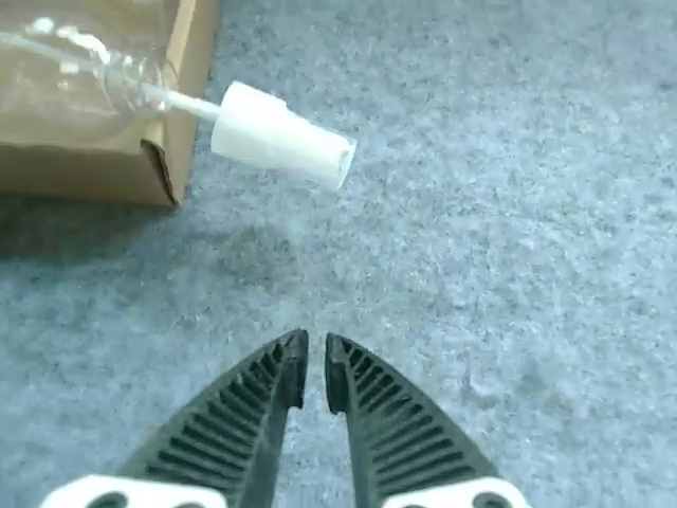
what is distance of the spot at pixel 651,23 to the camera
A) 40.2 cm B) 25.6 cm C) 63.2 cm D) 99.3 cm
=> B) 25.6 cm
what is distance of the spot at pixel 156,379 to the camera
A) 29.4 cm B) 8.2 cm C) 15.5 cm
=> C) 15.5 cm
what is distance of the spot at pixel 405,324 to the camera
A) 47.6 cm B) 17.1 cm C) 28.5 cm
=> B) 17.1 cm
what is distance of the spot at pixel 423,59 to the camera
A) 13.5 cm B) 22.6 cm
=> B) 22.6 cm
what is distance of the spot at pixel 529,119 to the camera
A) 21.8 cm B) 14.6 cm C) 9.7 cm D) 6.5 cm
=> A) 21.8 cm
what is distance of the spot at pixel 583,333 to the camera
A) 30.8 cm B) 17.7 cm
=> B) 17.7 cm
